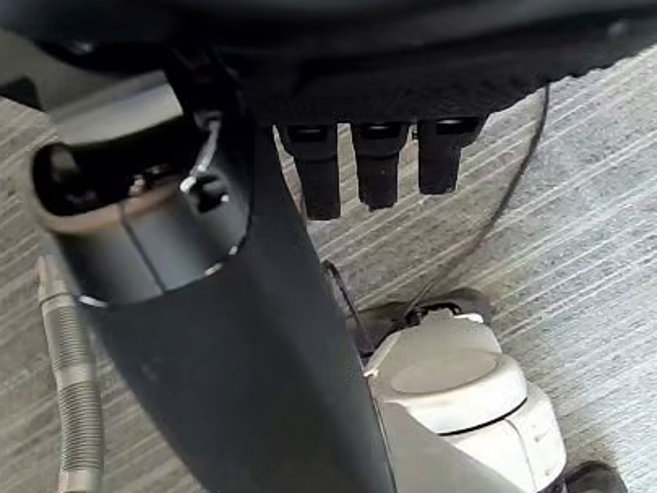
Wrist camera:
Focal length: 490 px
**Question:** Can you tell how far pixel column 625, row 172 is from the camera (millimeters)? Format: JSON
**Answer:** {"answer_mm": 561}

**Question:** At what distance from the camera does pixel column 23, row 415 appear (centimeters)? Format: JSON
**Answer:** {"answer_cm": 67.8}

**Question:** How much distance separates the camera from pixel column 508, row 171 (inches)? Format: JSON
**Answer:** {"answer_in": 22.6}

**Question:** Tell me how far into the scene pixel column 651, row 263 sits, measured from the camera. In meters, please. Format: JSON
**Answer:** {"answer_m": 0.564}

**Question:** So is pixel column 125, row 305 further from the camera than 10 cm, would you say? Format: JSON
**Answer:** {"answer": false}

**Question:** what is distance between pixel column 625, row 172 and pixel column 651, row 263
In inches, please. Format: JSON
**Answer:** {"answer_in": 4.2}

